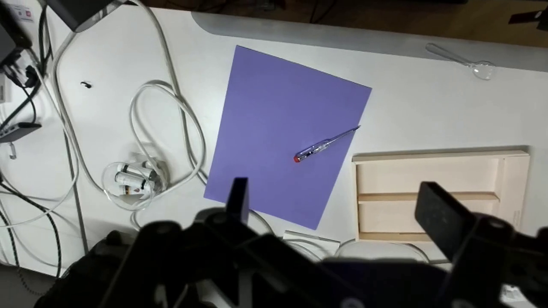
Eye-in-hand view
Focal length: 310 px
Point <362, 161> and the screwdriver seen at <317, 148> sit about 88 mm from each other.
The camera's distance to point <334, 230> comes out to 682 mm.
The depth of point <513, 202> is 561 mm.
